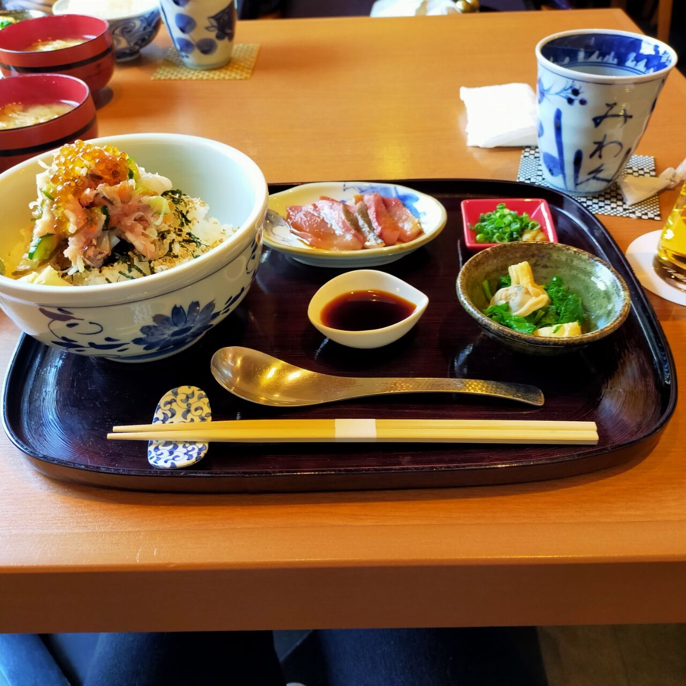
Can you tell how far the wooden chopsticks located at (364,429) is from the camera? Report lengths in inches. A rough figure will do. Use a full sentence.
The distance from the camera to the wooden chopsticks located at (364,429) is 17 in.
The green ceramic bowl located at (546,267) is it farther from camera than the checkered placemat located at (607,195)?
nope
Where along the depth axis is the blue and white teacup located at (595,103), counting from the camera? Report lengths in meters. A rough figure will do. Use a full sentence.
From the lens, the blue and white teacup located at (595,103) is about 0.54 m away.
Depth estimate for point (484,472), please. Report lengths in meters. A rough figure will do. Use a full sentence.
Along the camera's viewing axis, point (484,472) is 0.41 m out.
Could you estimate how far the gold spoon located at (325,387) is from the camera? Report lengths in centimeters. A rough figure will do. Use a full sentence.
In camera coordinates, the gold spoon located at (325,387) has a depth of 45 cm.
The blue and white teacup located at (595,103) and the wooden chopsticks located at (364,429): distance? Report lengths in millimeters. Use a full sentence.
A string stretched from the blue and white teacup located at (595,103) to the wooden chopsticks located at (364,429) would measure 275 mm.
